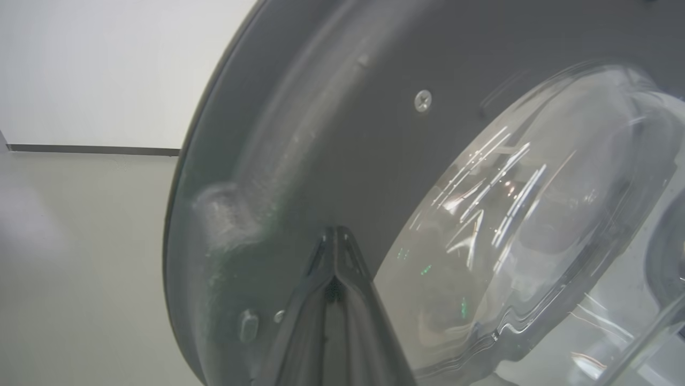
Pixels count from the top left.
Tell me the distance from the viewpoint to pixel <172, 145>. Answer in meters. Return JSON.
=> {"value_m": 0.892}
